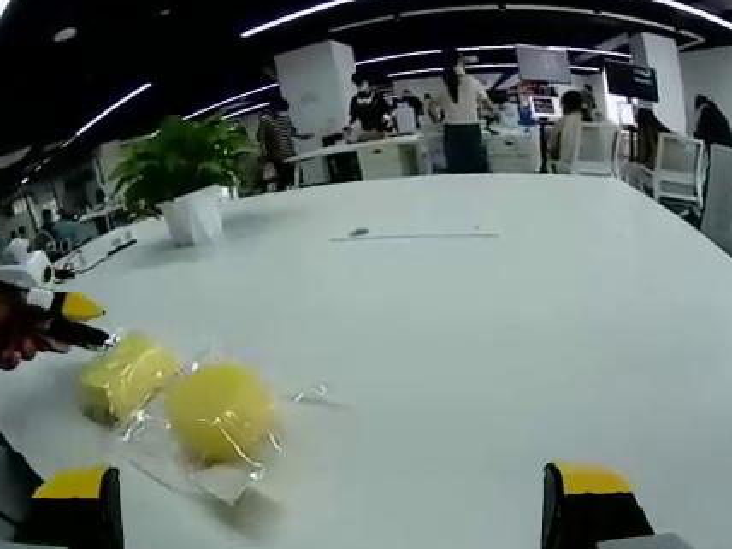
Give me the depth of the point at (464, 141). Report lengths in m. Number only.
2.601
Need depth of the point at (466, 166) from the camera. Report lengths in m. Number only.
2.692
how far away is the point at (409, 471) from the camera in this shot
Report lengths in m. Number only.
0.199
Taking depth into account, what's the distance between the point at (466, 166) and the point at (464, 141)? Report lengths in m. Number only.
0.207
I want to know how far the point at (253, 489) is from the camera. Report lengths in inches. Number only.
7.7
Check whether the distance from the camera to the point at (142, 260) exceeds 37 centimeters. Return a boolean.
true
